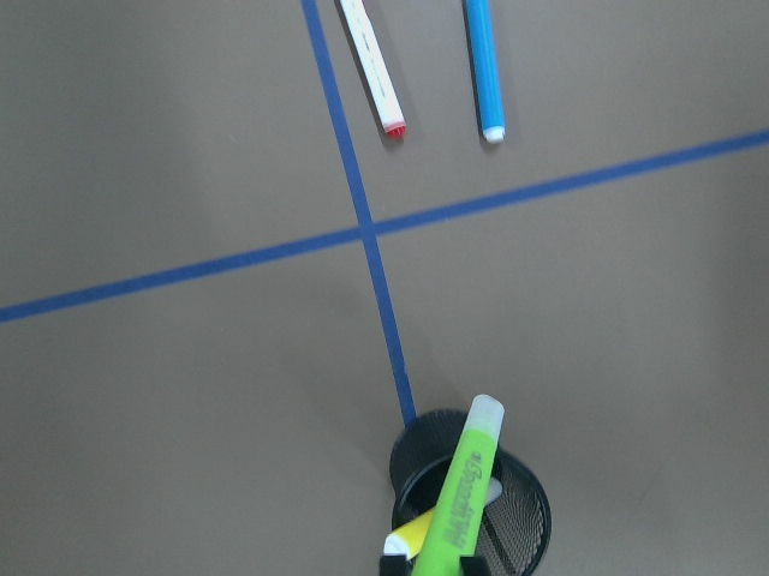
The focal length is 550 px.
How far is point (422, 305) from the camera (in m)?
0.419
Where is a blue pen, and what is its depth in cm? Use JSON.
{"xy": [484, 27], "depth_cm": 40.8}
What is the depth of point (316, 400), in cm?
41.6
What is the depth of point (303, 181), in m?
0.421
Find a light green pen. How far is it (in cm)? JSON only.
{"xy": [452, 533], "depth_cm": 18.6}
